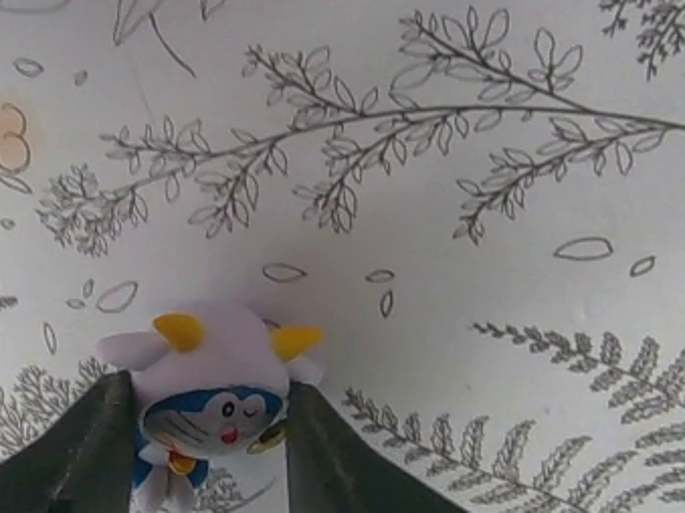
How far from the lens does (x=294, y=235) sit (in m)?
0.15

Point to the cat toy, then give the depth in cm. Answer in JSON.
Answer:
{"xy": [213, 364], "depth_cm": 13.0}

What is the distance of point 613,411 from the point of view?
0.15 m

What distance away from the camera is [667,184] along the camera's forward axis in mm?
131

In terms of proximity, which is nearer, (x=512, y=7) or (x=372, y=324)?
(x=512, y=7)

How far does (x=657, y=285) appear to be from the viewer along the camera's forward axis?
0.449 ft

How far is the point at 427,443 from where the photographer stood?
155 millimetres

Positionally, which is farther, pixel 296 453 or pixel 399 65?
pixel 399 65

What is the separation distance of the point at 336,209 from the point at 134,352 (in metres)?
0.04

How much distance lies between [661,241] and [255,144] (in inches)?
2.67

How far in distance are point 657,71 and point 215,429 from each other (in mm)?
88

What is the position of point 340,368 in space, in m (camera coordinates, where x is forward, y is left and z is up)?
(0.153, 0.001, -0.022)

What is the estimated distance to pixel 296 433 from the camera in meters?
0.12

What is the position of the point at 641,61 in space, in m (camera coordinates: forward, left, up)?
(0.126, -0.043, 0.028)

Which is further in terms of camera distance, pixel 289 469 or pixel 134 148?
pixel 134 148

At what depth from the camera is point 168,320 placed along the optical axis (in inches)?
5.19

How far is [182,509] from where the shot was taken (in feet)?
0.55
